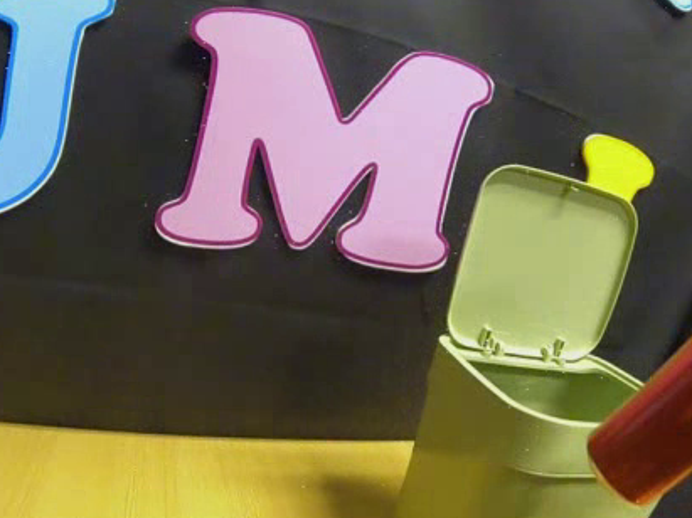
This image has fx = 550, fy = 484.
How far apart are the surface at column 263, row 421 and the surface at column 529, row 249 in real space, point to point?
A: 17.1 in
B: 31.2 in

A

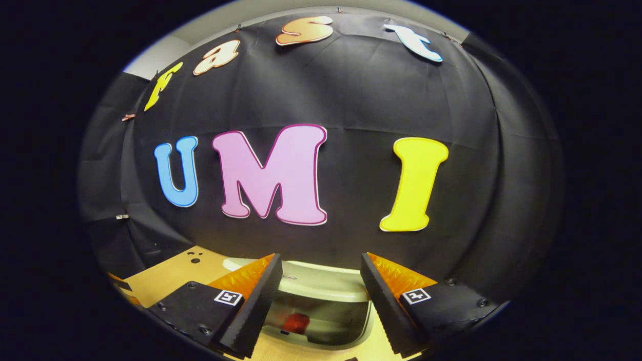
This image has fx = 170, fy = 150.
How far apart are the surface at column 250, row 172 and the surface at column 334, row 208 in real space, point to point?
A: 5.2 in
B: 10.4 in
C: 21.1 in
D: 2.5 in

B

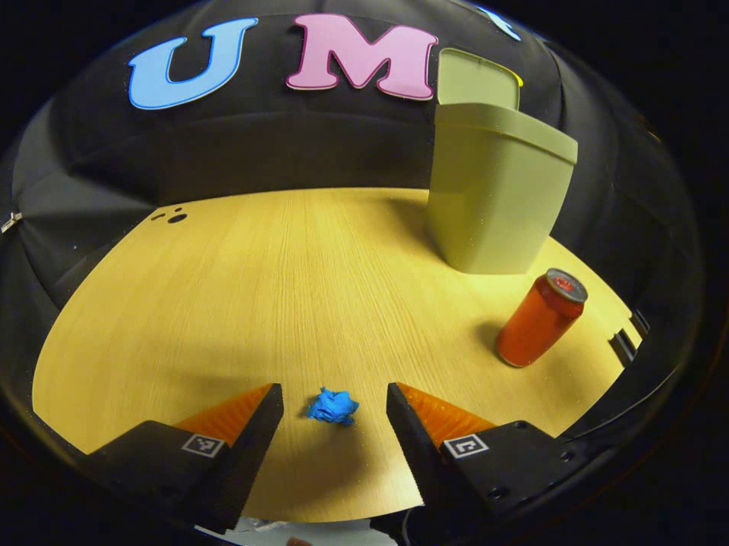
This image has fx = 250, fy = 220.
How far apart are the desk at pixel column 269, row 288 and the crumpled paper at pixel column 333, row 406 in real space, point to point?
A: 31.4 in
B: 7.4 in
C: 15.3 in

B

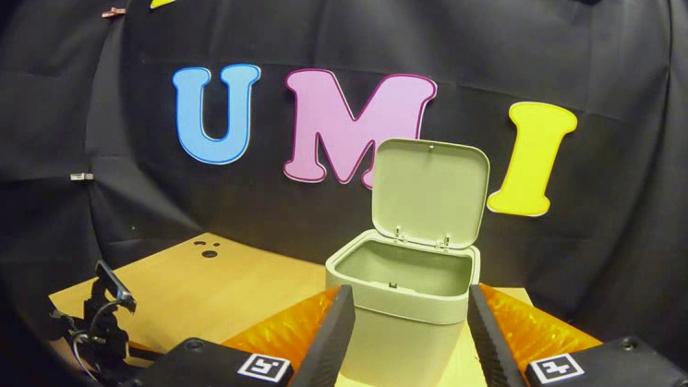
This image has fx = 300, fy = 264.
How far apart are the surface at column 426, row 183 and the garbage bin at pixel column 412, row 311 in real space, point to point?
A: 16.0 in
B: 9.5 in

B

